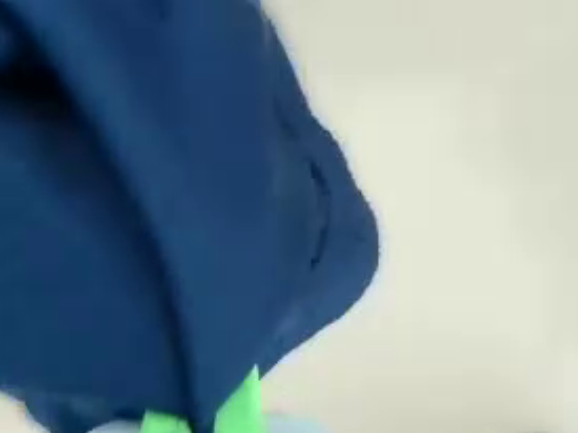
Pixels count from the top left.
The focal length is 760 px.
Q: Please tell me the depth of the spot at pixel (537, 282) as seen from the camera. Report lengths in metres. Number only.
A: 0.506
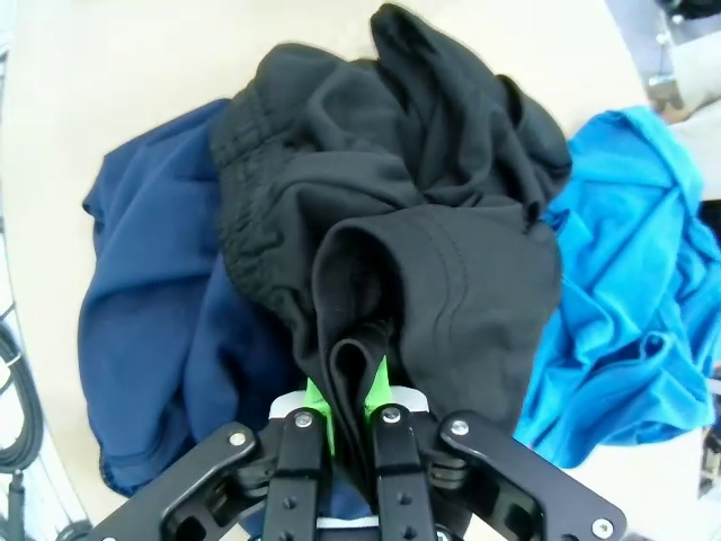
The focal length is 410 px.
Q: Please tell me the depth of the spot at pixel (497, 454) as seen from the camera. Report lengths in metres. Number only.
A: 0.086
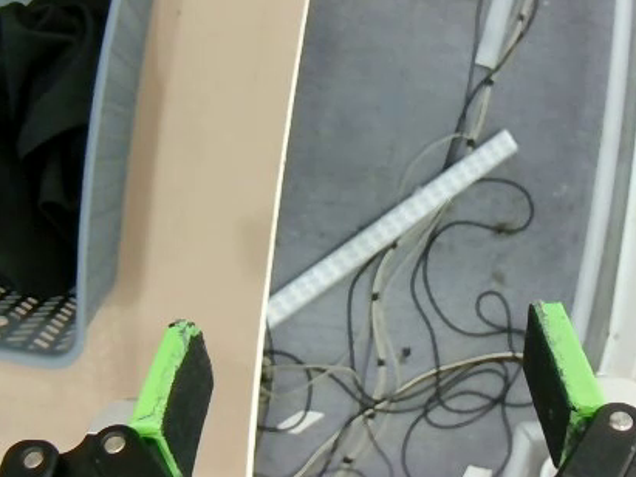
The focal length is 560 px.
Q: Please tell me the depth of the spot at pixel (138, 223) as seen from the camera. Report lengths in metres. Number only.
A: 0.416
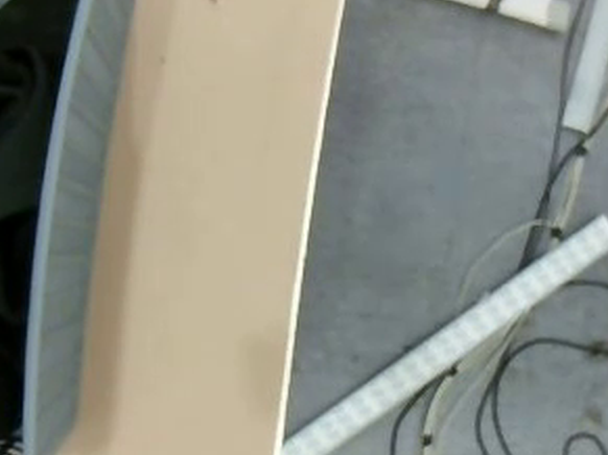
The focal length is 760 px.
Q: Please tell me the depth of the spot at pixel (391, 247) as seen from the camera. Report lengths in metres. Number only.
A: 1.341
